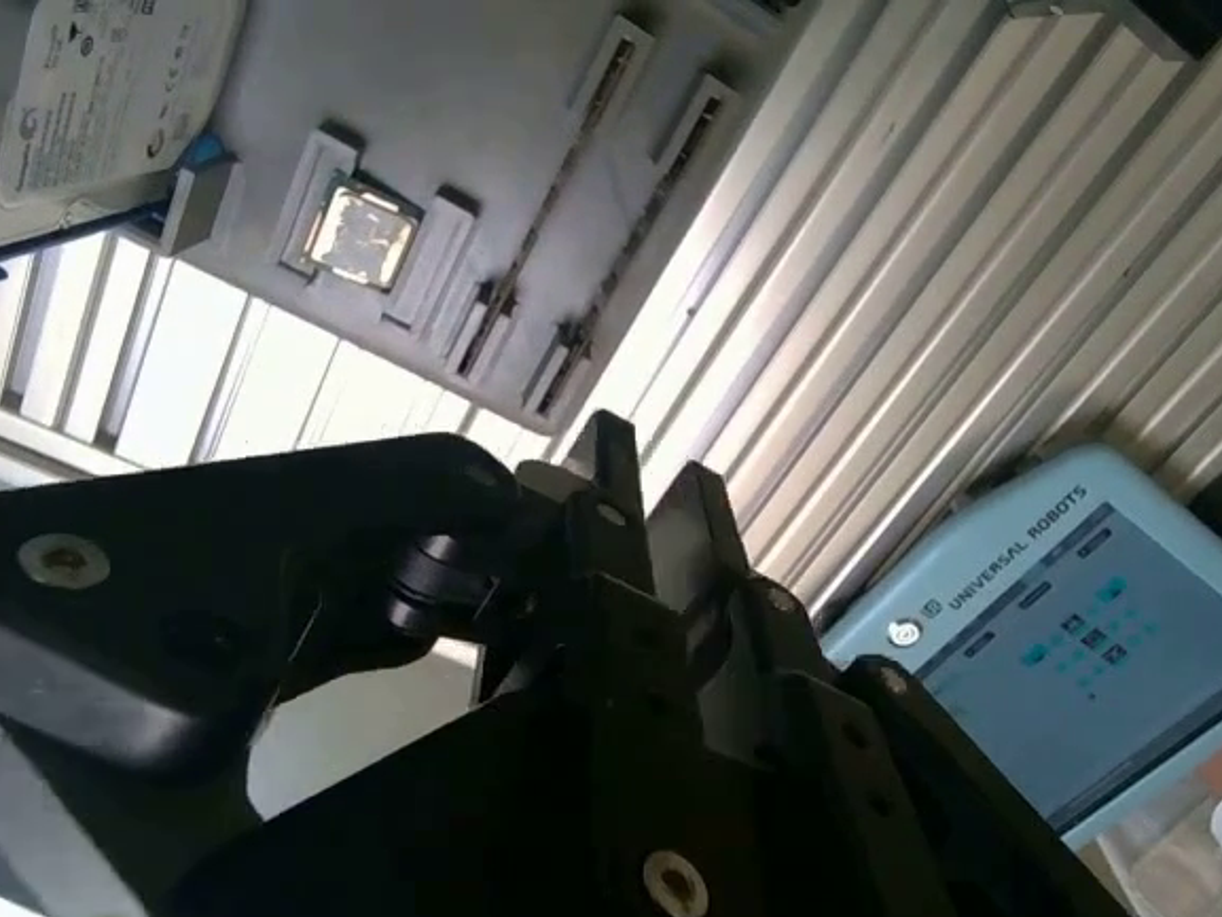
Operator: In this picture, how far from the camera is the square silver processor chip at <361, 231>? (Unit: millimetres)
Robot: 318 mm
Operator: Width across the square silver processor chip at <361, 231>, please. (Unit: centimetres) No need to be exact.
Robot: 3 cm
